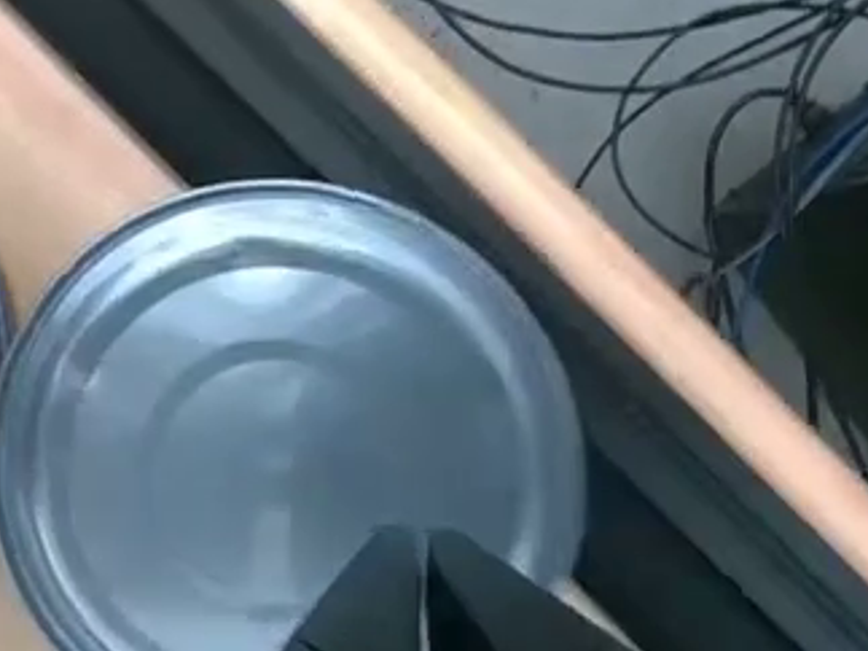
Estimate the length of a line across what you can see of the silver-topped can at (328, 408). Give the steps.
True size ≈ 8.1 cm
Edge pixels: (0, 538), (537, 326)
Size in pixels = √((537 - 0)² + (538 - 326)²) = 577 px
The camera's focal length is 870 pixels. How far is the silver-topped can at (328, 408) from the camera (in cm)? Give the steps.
Distance = focal length × true size / size in pixels = 870 × 8.1 / 577 = 12.2 cm
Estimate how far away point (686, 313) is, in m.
0.19
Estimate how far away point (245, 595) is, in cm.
12.3
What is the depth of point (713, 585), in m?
0.18
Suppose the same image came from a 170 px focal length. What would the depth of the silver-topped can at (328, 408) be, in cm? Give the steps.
Distance = focal length × true size / size in pixels = 170 × 8.1 / 577 = 2.4 cm
